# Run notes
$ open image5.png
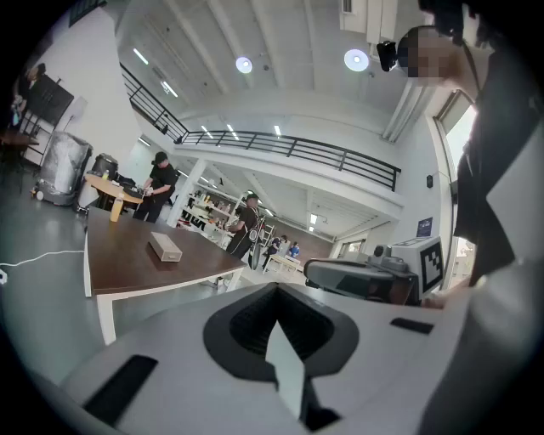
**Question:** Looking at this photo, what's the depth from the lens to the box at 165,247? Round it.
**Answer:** About 0.6m

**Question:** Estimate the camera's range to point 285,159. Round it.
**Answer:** About 2.6m

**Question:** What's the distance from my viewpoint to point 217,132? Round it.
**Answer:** About 3.9m

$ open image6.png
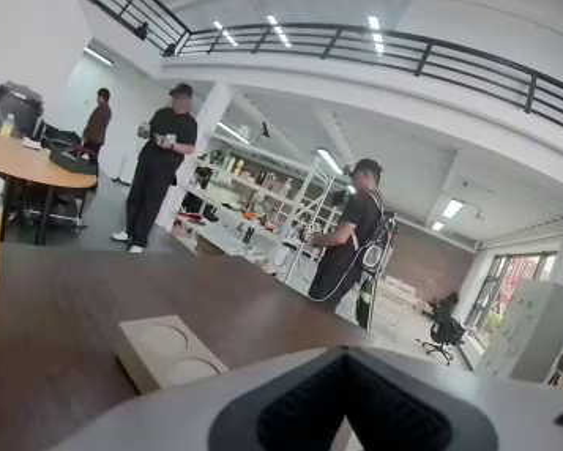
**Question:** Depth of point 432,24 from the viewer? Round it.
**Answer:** About 2.1m

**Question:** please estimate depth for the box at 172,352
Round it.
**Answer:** About 0.4m

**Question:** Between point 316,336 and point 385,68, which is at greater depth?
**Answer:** Point 385,68

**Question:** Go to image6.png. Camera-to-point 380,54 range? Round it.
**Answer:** About 2.3m

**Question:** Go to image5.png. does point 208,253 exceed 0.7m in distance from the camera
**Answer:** Yes

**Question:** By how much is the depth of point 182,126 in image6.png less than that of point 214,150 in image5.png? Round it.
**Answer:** 0.9m

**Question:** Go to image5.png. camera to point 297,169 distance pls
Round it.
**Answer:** About 2.5m

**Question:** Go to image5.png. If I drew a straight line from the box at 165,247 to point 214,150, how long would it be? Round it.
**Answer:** About 3.6m

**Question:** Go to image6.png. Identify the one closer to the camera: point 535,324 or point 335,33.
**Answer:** Point 535,324

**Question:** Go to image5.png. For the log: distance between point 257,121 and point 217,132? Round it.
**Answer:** About 2.3m

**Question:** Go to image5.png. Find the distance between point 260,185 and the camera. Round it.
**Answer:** About 4.4m

